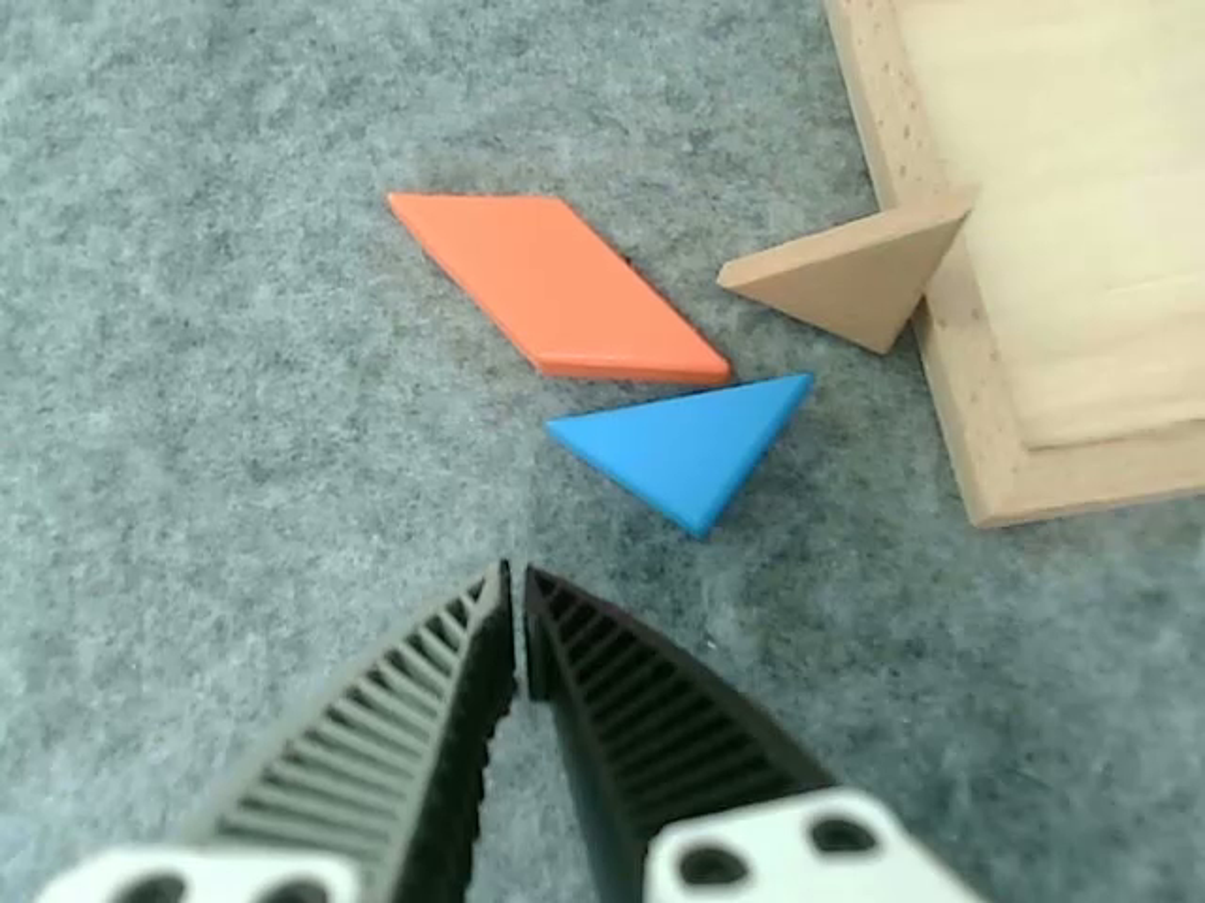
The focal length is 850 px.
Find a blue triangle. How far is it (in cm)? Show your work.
Position in the image: (684, 452)
Edges: (679, 398), (705, 535)
Size in pixels = √((705 − 679)² + (535 − 398)²) = 139 px
Actual size ≈ 2.4 cm
Depth = focal length × actual size ÷ size in pixels = 850 × 2.4 ÷ 139 = 14.7 cm
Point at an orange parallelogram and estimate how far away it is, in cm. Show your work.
Position in the image: (575, 309)
Edges: (508, 338), (603, 241)
Size in pixels = √((603 − 508)² + (338 − 241)²) = 136 px
Actual size ≈ 2.6 cm
Depth = focal length × actual size ÷ size in pixels = 850 × 2.6 ÷ 136 = 16.2 cm
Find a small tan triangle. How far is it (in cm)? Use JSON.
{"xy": [851, 281], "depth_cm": 14.6}
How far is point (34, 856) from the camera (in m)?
0.15
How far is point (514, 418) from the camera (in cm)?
16.2
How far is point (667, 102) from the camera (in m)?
0.18
